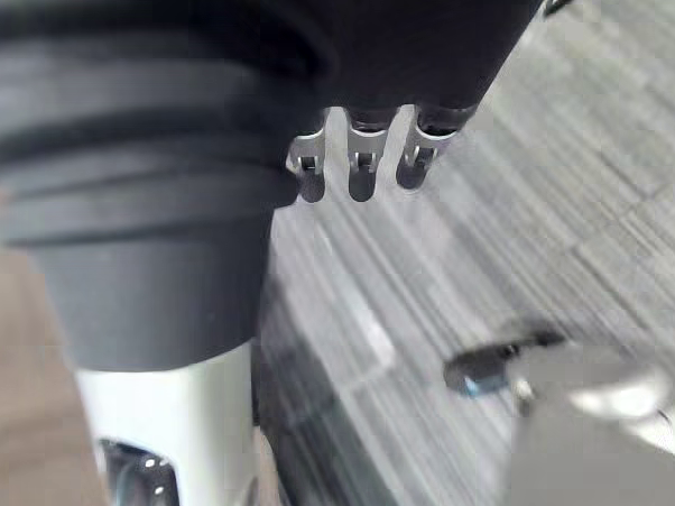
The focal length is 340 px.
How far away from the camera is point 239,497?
0.261 feet

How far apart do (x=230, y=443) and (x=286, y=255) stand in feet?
2.208

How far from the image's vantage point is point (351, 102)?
0.081 metres

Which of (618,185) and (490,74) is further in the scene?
(618,185)

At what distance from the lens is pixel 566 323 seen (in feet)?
1.710

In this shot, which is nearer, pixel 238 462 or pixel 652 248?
pixel 238 462

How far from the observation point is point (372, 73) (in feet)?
0.241

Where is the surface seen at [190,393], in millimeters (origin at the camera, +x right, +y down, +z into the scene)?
(-29, 28, 65)

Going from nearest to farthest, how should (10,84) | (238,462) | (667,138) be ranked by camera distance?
1. (10,84)
2. (238,462)
3. (667,138)

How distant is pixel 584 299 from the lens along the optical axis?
1.689ft

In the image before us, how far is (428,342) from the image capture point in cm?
59.7

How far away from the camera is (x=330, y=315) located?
0.685 meters

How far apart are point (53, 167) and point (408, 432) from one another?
666 millimetres

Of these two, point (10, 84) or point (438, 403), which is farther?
point (438, 403)

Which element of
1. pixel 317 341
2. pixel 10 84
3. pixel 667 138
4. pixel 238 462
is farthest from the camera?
pixel 317 341

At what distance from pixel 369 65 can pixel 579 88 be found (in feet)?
2.040

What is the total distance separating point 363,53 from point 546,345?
58.3cm

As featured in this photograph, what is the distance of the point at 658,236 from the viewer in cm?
48.6

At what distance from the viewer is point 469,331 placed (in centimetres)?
57.3

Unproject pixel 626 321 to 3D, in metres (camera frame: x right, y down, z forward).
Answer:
(0.410, 0.098, 0.493)

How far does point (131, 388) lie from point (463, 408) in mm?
610

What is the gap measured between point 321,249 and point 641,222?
0.508m

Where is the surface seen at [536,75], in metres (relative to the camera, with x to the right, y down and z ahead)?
(0.312, -0.278, 0.559)
